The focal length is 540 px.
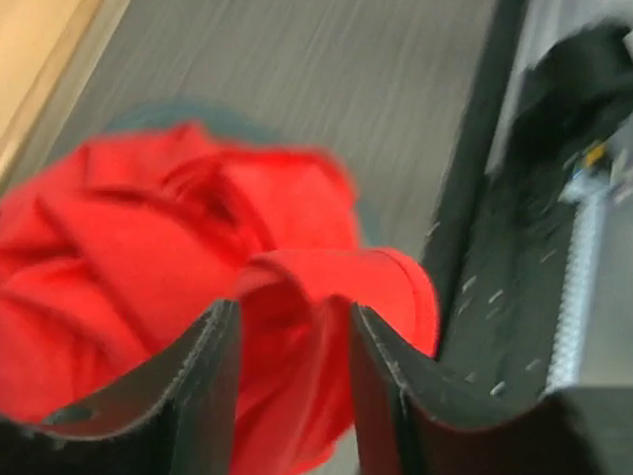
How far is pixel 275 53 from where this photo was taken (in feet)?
1.893

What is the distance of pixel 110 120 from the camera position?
51.1cm

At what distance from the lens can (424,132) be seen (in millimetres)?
576

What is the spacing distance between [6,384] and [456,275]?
1.309 ft

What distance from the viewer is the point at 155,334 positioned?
0.251 metres

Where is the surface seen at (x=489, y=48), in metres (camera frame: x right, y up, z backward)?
(0.206, 0.225, -0.642)

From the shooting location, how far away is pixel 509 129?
579 mm

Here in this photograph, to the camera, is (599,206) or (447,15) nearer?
(599,206)

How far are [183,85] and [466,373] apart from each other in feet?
1.284

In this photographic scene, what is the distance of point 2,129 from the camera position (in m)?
0.481

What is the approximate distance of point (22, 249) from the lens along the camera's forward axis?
267 mm

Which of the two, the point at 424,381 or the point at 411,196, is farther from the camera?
the point at 411,196

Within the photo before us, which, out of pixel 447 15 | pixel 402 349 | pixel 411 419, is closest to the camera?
pixel 411 419

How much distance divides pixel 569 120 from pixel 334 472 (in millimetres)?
368

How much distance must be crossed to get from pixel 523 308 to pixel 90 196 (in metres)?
0.406

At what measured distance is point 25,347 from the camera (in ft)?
0.819

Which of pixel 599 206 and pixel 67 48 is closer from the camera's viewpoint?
pixel 67 48

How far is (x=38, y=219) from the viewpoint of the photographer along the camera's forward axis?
26.2 centimetres

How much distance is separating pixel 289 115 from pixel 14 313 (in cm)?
35.9

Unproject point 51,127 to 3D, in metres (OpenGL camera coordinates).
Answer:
(-0.240, 0.100, -0.477)

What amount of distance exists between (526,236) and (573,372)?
13.7cm

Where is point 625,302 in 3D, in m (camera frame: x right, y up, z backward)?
(0.311, -0.066, -0.539)

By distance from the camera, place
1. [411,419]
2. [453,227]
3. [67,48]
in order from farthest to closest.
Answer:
[453,227]
[67,48]
[411,419]
